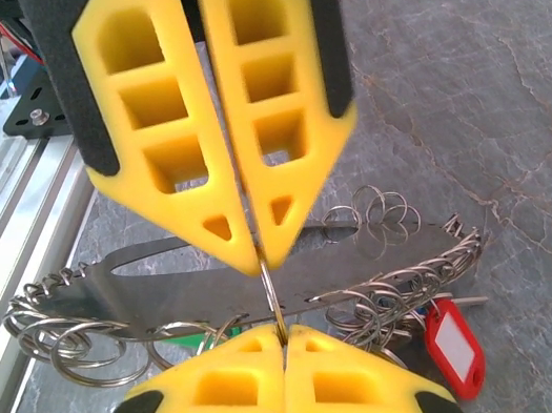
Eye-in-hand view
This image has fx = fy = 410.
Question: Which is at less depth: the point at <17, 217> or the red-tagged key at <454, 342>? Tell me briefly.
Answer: Looks like the red-tagged key at <454, 342>.

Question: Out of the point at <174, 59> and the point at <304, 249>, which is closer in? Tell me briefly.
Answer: The point at <174, 59> is in front.

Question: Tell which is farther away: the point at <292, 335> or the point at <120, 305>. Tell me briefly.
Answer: The point at <120, 305> is farther.

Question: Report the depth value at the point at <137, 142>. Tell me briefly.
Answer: Roughly 7.6 cm.

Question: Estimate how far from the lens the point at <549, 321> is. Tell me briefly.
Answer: Close to 17.6 cm.

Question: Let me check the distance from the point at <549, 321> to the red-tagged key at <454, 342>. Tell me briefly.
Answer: ~5.0 cm

